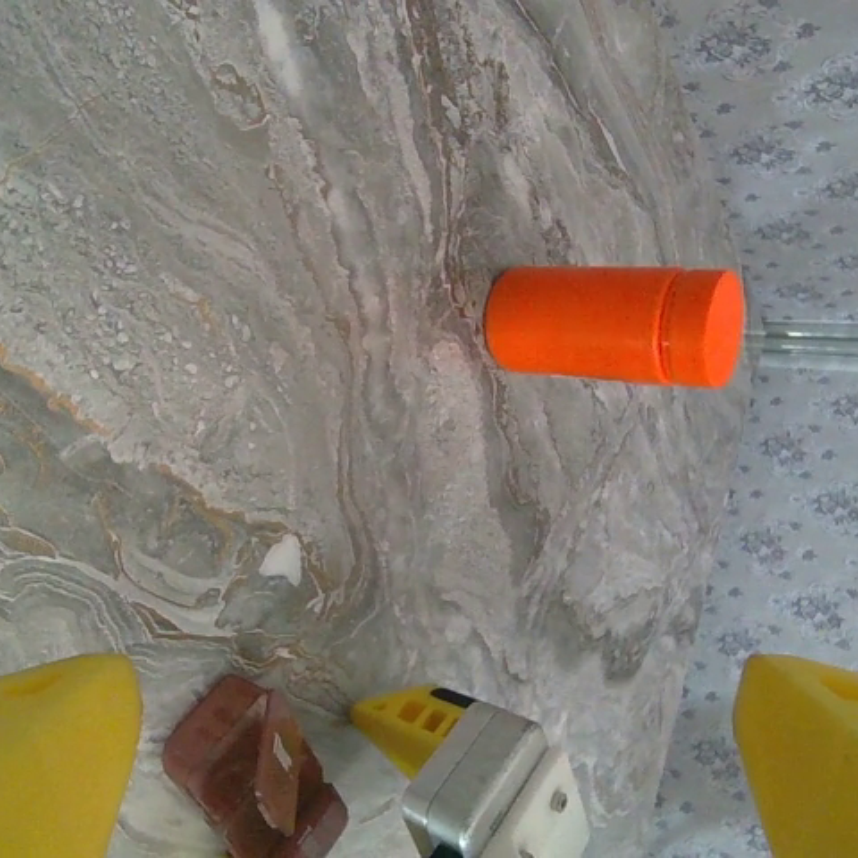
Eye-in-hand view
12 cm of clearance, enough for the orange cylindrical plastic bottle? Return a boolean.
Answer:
true
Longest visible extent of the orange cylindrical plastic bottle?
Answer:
Roughly 12 cm.
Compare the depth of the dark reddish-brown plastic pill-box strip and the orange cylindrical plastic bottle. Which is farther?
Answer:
The orange cylindrical plastic bottle is the more distant one.
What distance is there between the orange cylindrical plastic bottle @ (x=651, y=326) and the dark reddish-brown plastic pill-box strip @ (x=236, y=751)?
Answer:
22 cm
